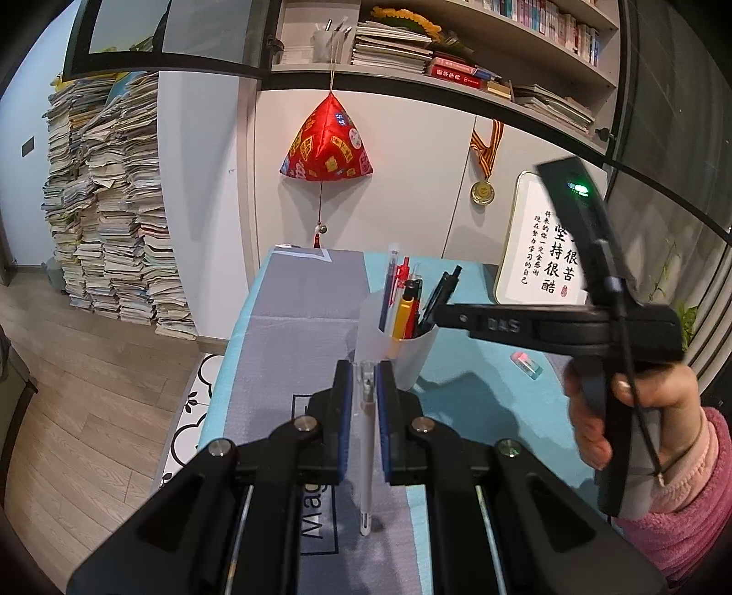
From the lens, the yellow-barrelled pen at (403,315) is about 20.7 cm away.
Seen from the camera, the frosted white plastic pen cup at (405,347) lies at a depth of 23.4 cm.
Seen from the camera, the point at (532,280) lies at a depth of 42.4 cm.
From the lens, the point at (216,435) is about 21.7 cm away.
Given the point at (484,382) and the point at (332,188), the farther one from the lens is the point at (332,188).
From the camera's viewpoint, the closer of the point at (146,441) and the point at (477,477) is the point at (477,477).
